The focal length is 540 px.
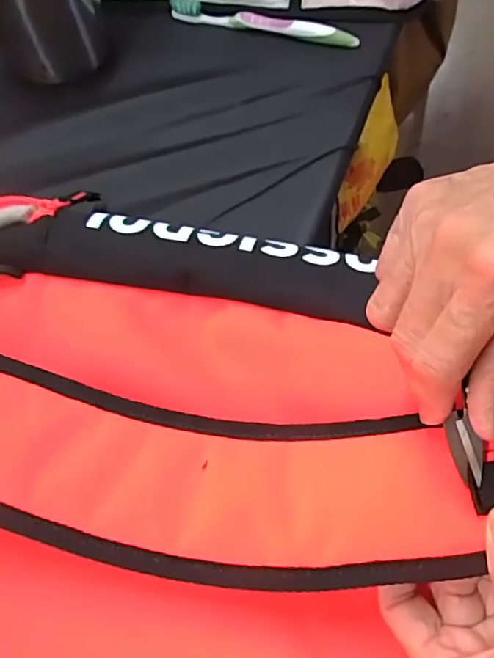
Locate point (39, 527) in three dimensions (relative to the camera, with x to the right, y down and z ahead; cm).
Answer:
(-9.6, 9.2, 25.0)

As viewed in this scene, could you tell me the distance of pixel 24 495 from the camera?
0.839 ft

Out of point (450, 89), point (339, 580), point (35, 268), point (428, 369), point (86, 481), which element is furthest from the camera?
point (450, 89)

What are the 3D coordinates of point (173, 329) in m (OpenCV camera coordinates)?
(-0.046, 0.001, 0.345)

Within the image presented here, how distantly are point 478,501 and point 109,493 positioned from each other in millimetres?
172

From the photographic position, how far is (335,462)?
25.5 centimetres

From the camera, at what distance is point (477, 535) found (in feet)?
0.75

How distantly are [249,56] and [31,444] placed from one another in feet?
1.36

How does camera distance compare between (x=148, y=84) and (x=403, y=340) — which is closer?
(x=403, y=340)

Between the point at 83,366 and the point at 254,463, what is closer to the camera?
the point at 254,463

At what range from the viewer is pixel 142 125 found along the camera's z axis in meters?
0.48

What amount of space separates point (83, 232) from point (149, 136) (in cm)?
14.5

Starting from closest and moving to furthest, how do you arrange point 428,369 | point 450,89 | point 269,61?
point 428,369 < point 269,61 < point 450,89

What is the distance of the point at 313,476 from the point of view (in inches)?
10.01

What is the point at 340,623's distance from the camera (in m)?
0.25

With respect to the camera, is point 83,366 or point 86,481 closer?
point 86,481

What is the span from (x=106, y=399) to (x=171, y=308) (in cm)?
8.8

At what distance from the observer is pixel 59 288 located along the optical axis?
1.211 ft

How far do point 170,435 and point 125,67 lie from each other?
39.5cm

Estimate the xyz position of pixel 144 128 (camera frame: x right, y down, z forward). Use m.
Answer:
(-0.086, -0.167, 0.483)

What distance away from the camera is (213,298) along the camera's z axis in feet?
1.15

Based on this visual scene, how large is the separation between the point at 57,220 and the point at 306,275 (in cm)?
17.0

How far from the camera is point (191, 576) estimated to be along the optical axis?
240mm
